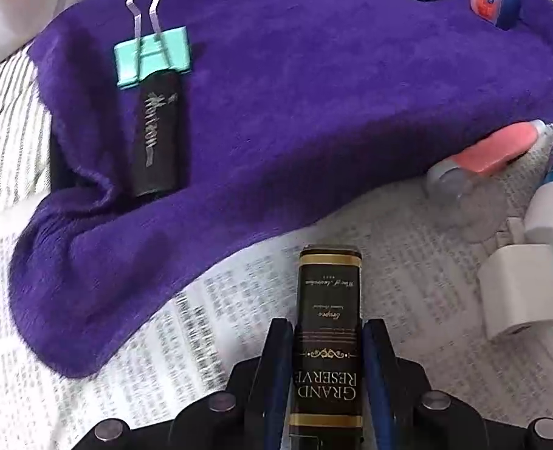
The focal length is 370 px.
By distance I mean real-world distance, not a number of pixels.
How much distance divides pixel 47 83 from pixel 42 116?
54mm

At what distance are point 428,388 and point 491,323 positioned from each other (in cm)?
4.8

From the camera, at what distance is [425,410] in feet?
0.23

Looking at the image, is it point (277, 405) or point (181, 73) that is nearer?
point (277, 405)

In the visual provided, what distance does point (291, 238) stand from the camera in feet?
0.48

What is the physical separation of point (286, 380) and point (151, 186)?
9.2 centimetres

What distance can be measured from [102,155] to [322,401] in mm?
134

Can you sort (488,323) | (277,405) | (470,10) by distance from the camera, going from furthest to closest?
(470,10)
(488,323)
(277,405)

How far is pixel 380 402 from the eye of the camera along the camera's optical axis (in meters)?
0.08

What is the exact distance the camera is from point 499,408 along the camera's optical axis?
0.10 m

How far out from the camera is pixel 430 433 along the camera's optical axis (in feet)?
0.22

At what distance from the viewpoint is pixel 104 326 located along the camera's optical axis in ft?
0.40

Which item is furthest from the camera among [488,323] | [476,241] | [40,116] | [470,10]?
[470,10]

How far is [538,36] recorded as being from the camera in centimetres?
20.6

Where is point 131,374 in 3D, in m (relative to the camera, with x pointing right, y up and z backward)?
(-0.055, -0.054, -0.124)

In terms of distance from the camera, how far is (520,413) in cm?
10.1

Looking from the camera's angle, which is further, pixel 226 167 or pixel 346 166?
pixel 226 167

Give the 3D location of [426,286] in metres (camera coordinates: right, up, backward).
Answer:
(0.057, -0.024, -0.133)

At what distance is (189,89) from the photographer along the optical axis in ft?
0.61

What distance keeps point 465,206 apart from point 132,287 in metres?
0.14

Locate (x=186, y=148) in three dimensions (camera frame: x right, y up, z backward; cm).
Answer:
(-4.2, 3.4, -16.4)

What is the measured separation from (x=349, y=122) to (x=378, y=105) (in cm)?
2.0

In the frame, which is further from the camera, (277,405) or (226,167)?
(226,167)
